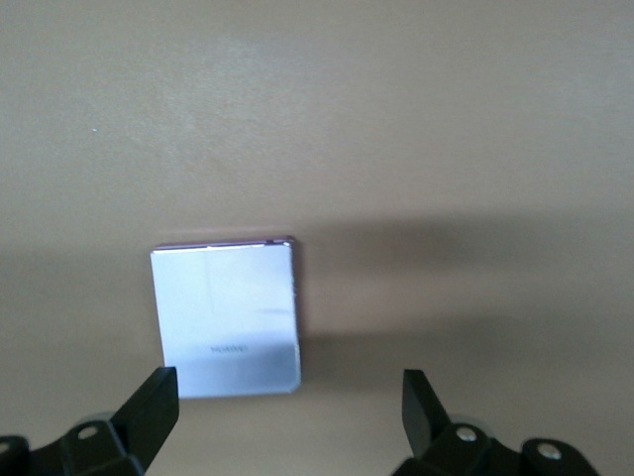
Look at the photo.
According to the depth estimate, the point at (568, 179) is 20.2 cm from the camera.
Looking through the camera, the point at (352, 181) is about 20.7 cm away.
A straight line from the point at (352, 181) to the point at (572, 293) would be 13.8 cm long.
